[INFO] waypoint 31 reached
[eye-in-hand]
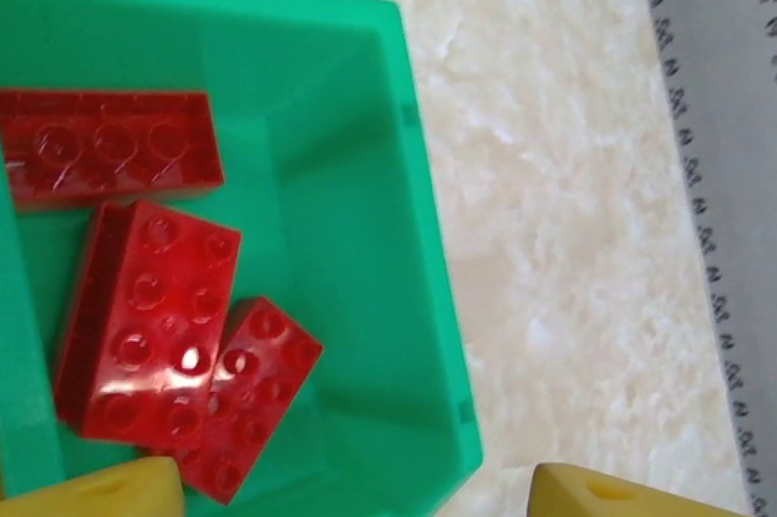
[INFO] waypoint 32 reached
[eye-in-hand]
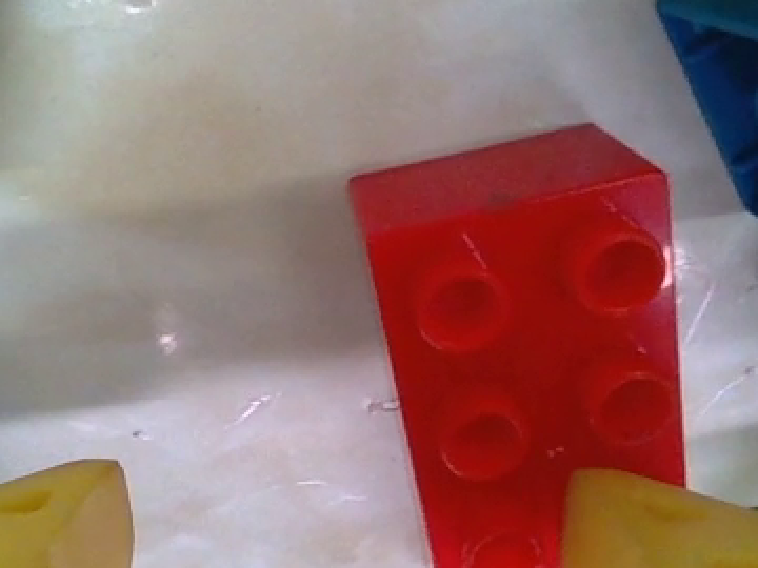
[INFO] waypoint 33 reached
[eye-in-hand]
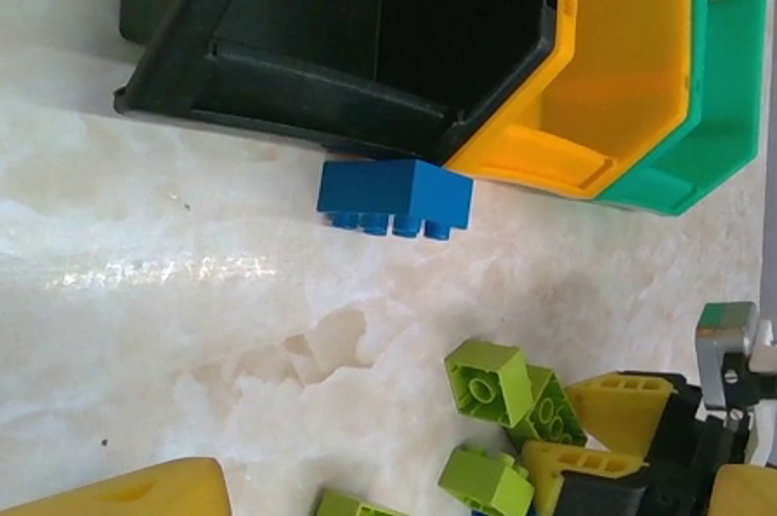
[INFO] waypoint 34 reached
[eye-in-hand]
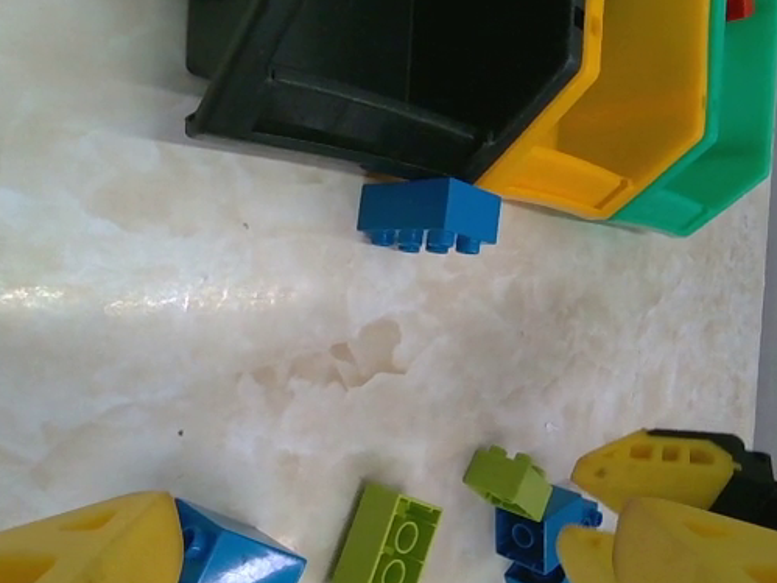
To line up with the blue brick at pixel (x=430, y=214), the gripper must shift right.
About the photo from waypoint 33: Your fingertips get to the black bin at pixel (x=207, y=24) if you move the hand 61 millimetres to the left, 49 millimetres up and 95 millimetres forward.
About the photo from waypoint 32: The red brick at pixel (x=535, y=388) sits 88 millimetres from the camera.
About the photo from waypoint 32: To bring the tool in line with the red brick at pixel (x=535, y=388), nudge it right.
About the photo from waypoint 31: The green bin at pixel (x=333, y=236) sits 202 millimetres from the camera.
